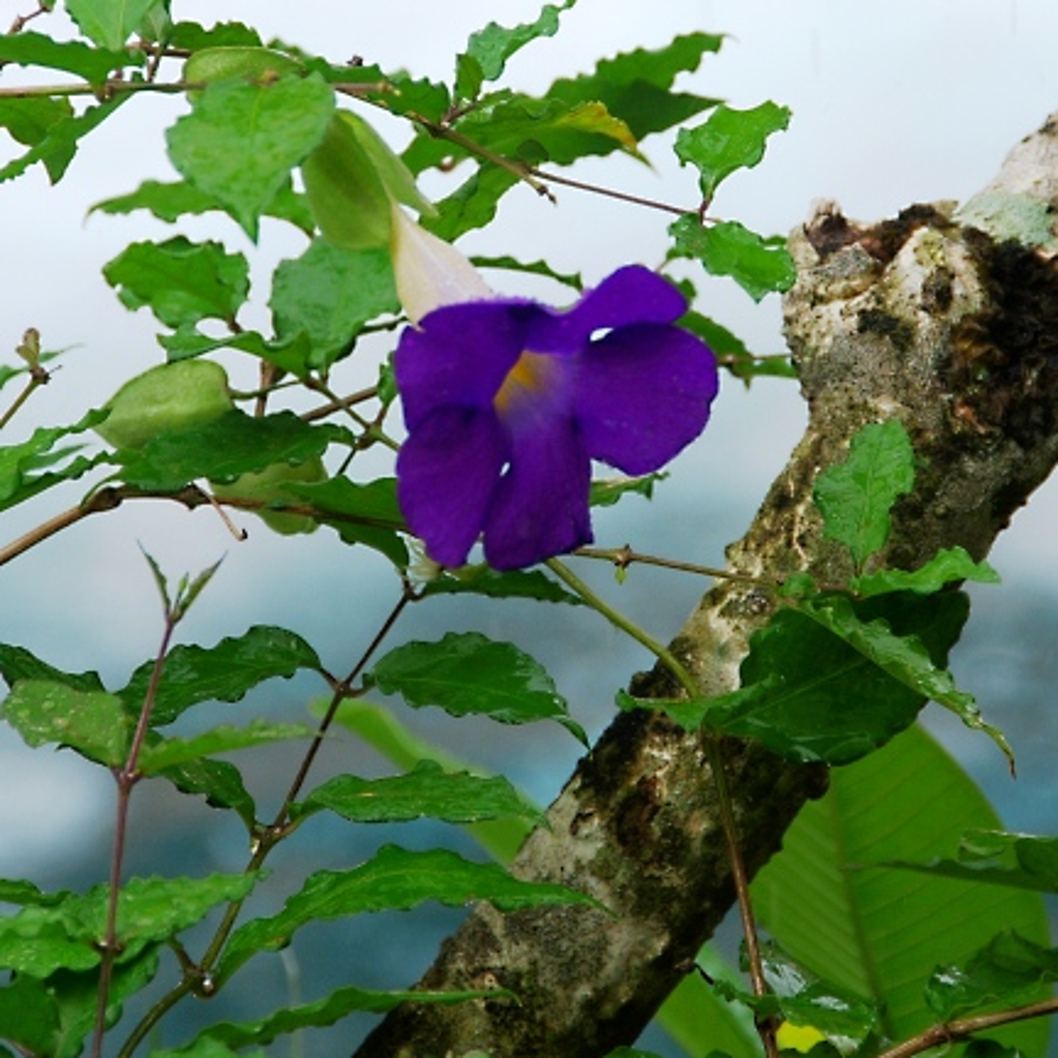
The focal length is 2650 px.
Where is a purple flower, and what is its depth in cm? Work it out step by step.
Pixel: (542, 412)
Edge pixels: (400, 503), (684, 307)
Span in pixels = √((684 − 400)² + (503 − 307)²) = 345 px
Real span ≈ 4.9 cm
Distance from the camera = focal length × real span ÷ span in pixels = 2650 × 4.9 ÷ 345 = 37.6 cm
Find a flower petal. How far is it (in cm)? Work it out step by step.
Pixel: (451, 478)
Edge pixels: (439, 564), (461, 407)
Span in pixels = √((461 − 439)² + (564 − 407)²) = 159 px
Real span ≈ 2.2 cm
Distance from the camera = focal length × real span ÷ span in pixels = 2650 × 2.2 ÷ 159 = 36.7 cm
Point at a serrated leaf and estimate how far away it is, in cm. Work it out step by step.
Pixel: (390, 892)
Edge pixels: (233, 936), (581, 892)
Span in pixels = √((581 − 233)² + (936 − 892)²) = 351 px
Real span ≈ 4.8 cm
Distance from the camera = focal length × real span ÷ span in pixels = 2650 × 4.8 ÷ 351 = 36.2 cm
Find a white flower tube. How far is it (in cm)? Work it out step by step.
Pixel: (429, 268)
Edge pixels: (390, 206), (461, 302)
Span in pixels = √((461 − 390)² + (302 − 206)²) = 119 px
Real span ≈ 1.7 cm
Distance from the camera = focal length × real span ÷ span in pixels = 2650 × 1.7 ÷ 119 = 37.9 cm
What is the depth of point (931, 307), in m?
0.48
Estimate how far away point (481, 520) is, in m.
0.38
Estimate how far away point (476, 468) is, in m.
0.37
